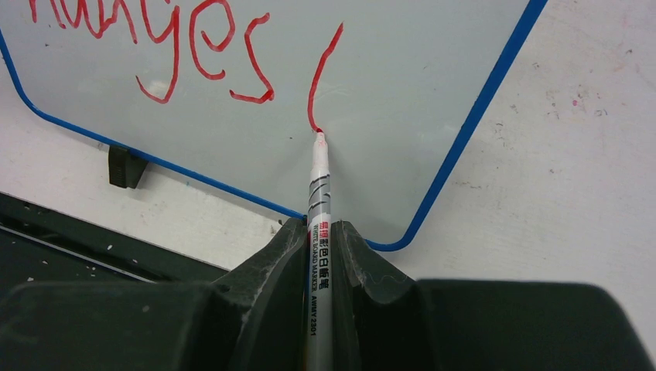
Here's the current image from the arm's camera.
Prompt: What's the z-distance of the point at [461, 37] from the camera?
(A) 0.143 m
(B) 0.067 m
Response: A

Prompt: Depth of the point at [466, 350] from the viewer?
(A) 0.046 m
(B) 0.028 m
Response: B

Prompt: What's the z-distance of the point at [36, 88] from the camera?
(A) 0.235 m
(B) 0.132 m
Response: A

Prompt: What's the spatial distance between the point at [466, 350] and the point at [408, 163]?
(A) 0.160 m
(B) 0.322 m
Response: A

